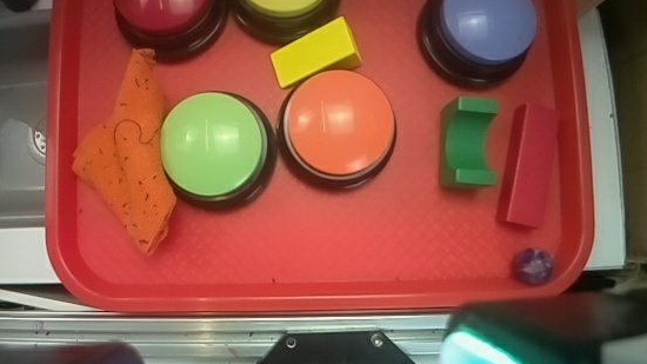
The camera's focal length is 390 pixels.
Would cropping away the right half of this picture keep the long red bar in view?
no

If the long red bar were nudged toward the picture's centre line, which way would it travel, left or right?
left

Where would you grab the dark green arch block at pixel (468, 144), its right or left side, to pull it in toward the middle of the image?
left

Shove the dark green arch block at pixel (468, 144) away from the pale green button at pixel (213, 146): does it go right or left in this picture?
right

